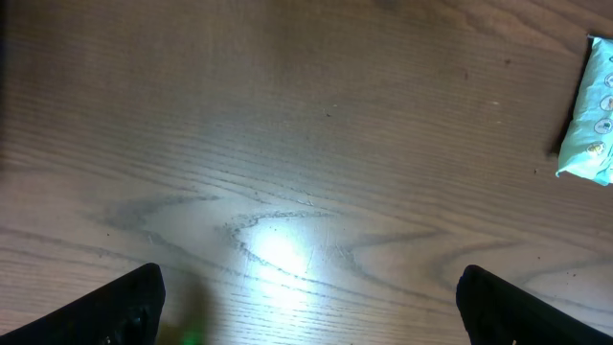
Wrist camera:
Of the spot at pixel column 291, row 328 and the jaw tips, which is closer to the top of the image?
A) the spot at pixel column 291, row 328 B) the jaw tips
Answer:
B)
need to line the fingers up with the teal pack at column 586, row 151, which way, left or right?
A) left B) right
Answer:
B)
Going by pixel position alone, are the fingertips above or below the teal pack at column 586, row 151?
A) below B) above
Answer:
A)
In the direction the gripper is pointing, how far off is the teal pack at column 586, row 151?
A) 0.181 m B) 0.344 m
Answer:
A)
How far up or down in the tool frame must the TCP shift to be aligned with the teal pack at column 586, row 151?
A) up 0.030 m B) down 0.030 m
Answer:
B)
